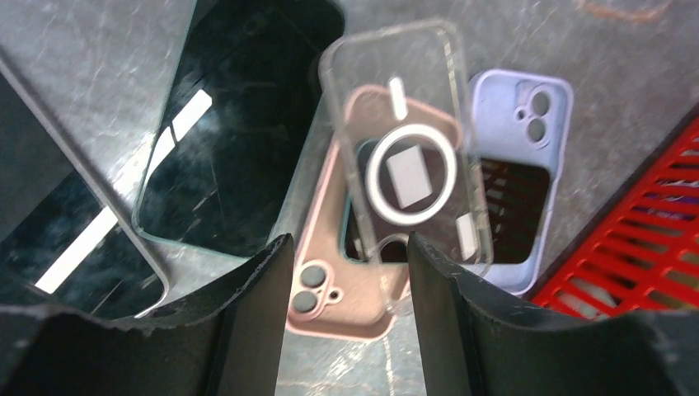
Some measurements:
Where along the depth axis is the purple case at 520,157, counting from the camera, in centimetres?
24
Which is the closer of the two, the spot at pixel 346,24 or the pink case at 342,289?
spot at pixel 346,24
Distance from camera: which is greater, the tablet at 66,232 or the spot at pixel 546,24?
spot at pixel 546,24
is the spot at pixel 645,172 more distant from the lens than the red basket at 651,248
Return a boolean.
True
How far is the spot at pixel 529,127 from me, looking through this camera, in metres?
0.24
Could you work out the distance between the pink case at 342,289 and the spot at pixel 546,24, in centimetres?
22
